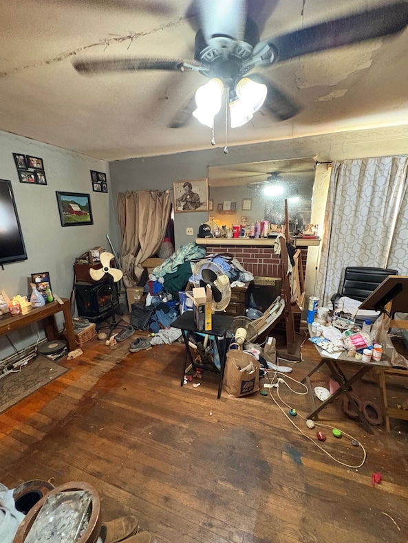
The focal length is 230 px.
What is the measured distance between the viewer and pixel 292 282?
2636 millimetres

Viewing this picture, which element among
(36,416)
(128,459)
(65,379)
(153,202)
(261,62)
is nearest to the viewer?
(261,62)

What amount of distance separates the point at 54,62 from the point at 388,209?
3.24 metres

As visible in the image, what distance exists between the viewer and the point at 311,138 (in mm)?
2869

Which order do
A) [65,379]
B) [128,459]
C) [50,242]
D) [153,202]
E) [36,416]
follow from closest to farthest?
[128,459]
[36,416]
[65,379]
[50,242]
[153,202]

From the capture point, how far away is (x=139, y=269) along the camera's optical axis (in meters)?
3.84

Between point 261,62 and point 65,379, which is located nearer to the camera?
point 261,62

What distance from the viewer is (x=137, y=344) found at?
2837 millimetres

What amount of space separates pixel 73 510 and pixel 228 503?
0.88 meters

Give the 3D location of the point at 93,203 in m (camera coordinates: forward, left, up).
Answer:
(3.62, 1.74, 1.05)

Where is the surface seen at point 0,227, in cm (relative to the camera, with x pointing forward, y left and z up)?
(238, 213, 46)

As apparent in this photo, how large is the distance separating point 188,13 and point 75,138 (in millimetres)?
2208

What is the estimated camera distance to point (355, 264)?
114 inches

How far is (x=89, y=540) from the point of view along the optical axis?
710 mm

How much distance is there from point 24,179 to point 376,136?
3.95 meters

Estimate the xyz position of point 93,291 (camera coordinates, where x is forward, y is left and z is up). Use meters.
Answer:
(3.21, 1.56, -0.29)

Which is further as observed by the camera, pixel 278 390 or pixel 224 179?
pixel 224 179

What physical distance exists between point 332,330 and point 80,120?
2.92 m

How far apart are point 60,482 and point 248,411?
136 centimetres

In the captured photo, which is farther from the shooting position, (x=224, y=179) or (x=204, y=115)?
(x=224, y=179)

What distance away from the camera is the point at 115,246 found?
13.5 ft

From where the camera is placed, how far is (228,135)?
2.74 m

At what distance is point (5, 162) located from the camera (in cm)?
243
